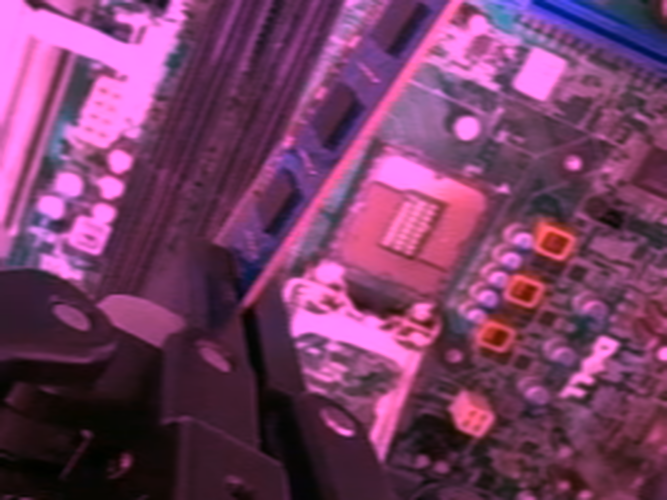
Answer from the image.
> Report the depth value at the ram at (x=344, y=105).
155 millimeters.
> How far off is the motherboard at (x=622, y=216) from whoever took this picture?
317 millimeters.
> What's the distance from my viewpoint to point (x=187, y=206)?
302 millimeters.
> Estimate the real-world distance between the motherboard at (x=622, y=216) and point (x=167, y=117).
145 millimeters.
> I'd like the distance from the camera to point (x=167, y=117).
290 millimeters.
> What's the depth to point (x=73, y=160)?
293 millimeters.
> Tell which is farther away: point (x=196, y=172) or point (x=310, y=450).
Point (x=196, y=172).
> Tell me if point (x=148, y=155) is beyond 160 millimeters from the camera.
Yes.
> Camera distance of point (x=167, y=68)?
286 millimeters.
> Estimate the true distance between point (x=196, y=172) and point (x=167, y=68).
33 millimeters.
